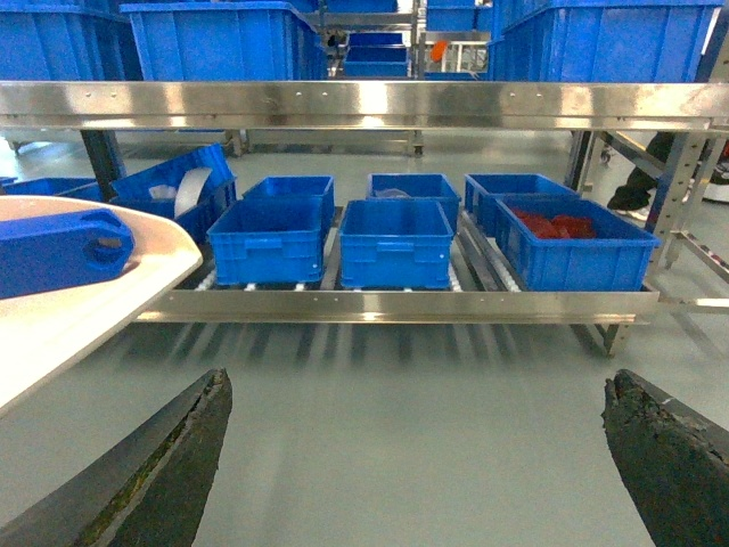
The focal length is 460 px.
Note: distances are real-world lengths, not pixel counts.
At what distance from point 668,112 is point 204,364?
58.02 inches

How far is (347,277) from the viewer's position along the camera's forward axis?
130.2 cm

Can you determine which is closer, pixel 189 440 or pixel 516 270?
pixel 189 440

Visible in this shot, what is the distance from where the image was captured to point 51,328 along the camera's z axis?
27.6cm

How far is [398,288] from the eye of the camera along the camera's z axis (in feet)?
4.375

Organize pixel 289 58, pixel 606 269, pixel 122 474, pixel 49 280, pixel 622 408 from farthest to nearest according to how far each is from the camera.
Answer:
pixel 606 269
pixel 289 58
pixel 49 280
pixel 622 408
pixel 122 474

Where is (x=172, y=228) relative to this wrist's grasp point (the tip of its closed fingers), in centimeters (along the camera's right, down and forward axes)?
(-16.4, -6.5, 24.7)

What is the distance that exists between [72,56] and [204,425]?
3.993 feet

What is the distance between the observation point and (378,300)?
1.247 m

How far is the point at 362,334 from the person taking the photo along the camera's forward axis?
1654 millimetres

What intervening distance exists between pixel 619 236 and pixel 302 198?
3.436ft

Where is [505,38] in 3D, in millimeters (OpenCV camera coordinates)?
(384, -723, 1336)

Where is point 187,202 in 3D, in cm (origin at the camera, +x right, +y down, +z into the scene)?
(-63.7, -27.6, 154.6)

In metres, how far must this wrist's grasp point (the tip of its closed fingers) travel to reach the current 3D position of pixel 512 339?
1.607

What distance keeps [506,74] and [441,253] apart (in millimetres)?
573

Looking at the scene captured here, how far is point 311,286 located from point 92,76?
729mm

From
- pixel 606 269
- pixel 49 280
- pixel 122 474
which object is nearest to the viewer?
pixel 122 474

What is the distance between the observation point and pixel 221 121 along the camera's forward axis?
1015mm

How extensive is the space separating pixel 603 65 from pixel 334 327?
3.773ft

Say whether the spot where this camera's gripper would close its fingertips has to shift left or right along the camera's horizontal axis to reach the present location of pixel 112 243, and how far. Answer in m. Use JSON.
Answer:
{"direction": "left", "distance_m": 0.198}

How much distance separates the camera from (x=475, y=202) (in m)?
1.844

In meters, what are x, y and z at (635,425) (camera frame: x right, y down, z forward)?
(0.050, 0.027, 0.087)

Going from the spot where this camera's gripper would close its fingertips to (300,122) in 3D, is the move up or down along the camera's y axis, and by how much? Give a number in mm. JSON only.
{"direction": "up", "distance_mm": 381}

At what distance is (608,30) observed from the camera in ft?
3.073

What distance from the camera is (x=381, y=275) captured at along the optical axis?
4.255ft

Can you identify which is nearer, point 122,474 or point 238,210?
point 122,474
